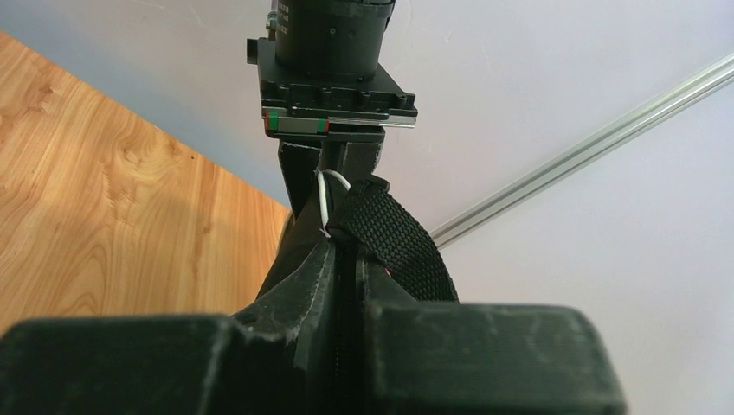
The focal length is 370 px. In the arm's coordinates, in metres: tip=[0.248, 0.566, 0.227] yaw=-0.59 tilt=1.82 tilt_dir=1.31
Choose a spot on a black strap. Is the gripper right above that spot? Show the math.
Black strap: at (370, 220)
Going straight down, the gripper lands: below the picture
Gap right in the picture ≈ -0.014 m
Gap up in the picture ≈ -0.020 m, ignoring height (the point only appears above the landing spot because of the viewpoint)
Picture right, in the arm's axes = (cos(yaw), sin(yaw)) = (cos(-0.59), sin(-0.59)) = (0.831, -0.556)
Picture up, in the arm's axes = (-sin(yaw), cos(yaw)) = (0.556, 0.831)
Move = gap right × picture right + gap up × picture up = -0.014 × (0.831, -0.556) + (-0.020) × (0.556, 0.831) = (-0.023, -0.009) m
Target = tip + move = (0.248, 0.566) + (-0.023, -0.009) = (0.225, 0.557) m
Length of the move = √((-0.023)² + (-0.009)²) = 0.025 m
Lined up (within 0.02 m)? 0.025 ≥ 0.02, so no
